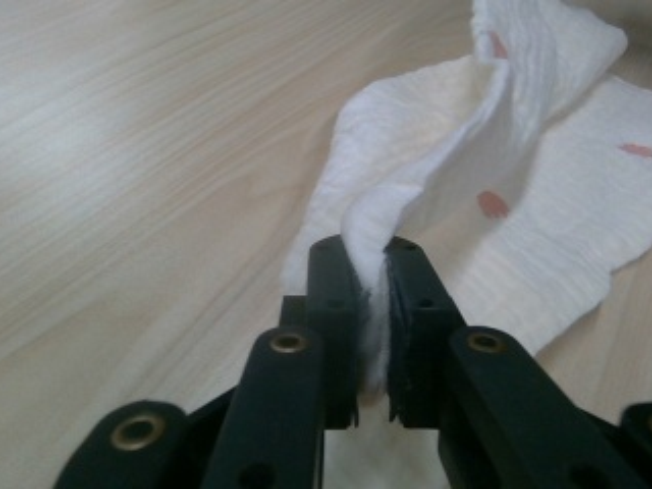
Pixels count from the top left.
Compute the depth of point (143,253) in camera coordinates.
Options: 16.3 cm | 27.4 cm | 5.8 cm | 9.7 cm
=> 16.3 cm
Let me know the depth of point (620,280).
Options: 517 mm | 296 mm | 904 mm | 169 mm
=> 169 mm
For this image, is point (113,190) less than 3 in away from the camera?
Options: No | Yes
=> No
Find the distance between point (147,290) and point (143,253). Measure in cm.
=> 1.7 cm.
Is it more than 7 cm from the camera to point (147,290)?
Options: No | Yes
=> Yes
